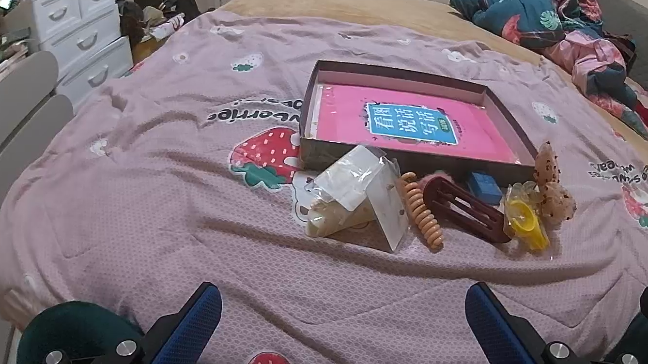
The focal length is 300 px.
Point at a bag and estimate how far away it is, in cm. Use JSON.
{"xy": [527, 226], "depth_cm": 24.7}
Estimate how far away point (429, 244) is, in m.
0.25
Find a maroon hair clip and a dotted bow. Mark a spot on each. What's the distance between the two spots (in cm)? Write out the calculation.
Maroon hair clip: at (463, 201), depth ~ 27.3 cm
Dotted bow: at (552, 186), depth ~ 25.8 cm
Offset across the image ~ 10.6 cm
Depth offset = 27.3 - 25.8 = 1.5 cm
Distance = sqrt(offset across the image**2 + depth offset**2) = sqrt(10.6**2 + 1.5**2) = 10.7 cm
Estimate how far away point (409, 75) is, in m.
0.45
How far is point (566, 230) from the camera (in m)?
0.28
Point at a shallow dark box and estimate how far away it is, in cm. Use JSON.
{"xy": [430, 161], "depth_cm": 29.9}
